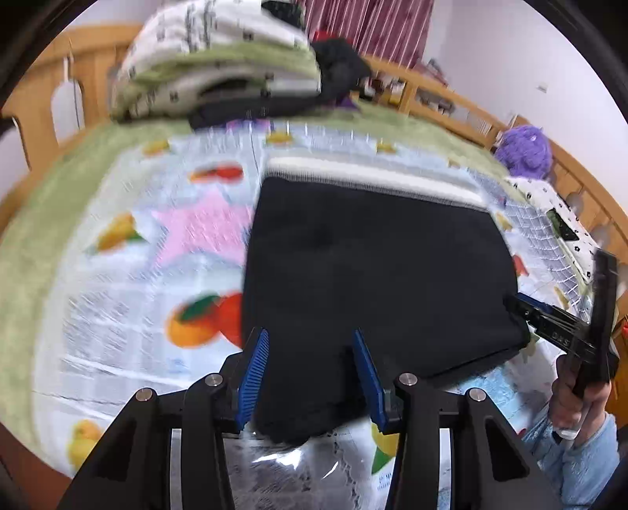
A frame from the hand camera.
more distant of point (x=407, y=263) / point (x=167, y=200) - point (x=167, y=200)
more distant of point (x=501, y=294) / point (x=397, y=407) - point (x=501, y=294)
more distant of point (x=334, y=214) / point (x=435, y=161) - point (x=435, y=161)
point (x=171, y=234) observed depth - 24.5 cm
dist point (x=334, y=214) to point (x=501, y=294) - 21.8 cm
